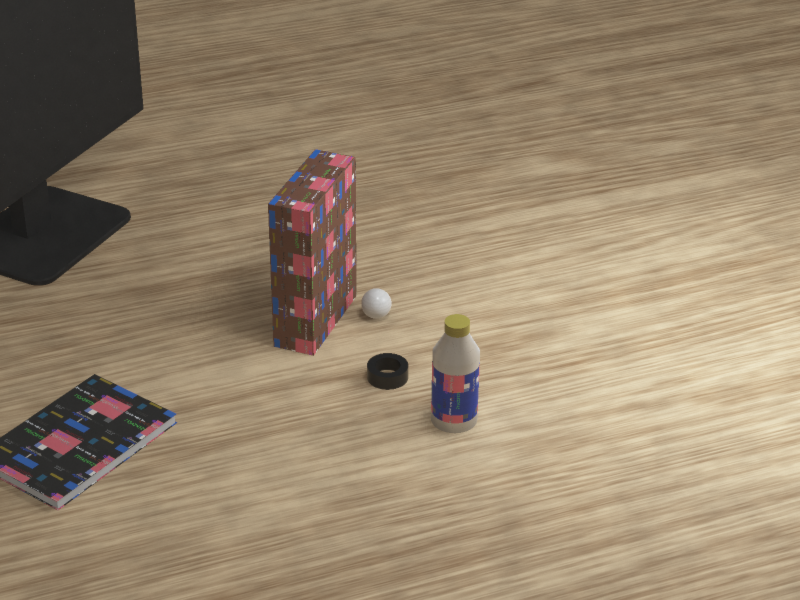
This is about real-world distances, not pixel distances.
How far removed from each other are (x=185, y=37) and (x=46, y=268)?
76.6 centimetres

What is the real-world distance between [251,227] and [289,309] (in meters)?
0.32

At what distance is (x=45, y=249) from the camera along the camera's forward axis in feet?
7.77

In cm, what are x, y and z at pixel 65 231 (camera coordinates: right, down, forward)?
(-47.1, -9.7, 240.9)

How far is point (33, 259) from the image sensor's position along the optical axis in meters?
2.35

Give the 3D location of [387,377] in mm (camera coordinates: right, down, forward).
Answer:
(-15, 96, 2113)

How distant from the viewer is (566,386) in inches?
83.97

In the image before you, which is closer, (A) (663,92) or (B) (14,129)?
(B) (14,129)

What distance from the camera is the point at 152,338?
87.05 inches

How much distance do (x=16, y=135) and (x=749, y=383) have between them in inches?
40.01

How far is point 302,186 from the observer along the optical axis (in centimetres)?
211.3

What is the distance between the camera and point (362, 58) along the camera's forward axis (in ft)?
9.52

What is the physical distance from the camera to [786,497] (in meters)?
1.96

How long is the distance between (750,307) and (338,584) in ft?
2.49

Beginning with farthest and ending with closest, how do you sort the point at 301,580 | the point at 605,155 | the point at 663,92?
the point at 663,92 → the point at 605,155 → the point at 301,580

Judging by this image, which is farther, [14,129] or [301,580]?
[14,129]

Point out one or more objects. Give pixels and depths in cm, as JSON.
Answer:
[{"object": "ball", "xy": [376, 303], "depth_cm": 222.7}, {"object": "bottle", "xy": [455, 377], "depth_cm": 200.6}]

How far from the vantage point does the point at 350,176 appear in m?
2.17
